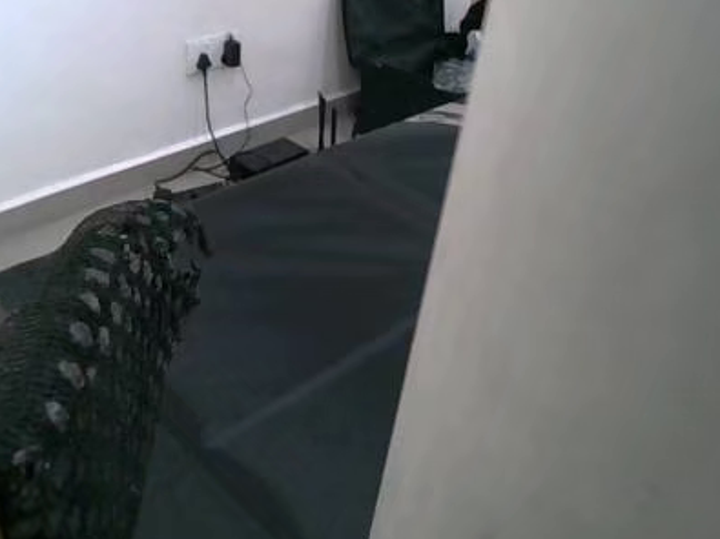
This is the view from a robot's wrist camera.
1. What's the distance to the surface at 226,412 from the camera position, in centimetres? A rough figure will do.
~30 centimetres.
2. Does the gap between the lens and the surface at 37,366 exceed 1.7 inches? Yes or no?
Yes.
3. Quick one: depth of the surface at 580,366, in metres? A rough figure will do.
~0.06 metres.
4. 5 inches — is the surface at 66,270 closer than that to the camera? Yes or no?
Yes.
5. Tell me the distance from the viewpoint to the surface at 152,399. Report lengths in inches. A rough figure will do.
~3 inches.
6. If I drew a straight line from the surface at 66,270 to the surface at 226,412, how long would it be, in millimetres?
~232 millimetres.
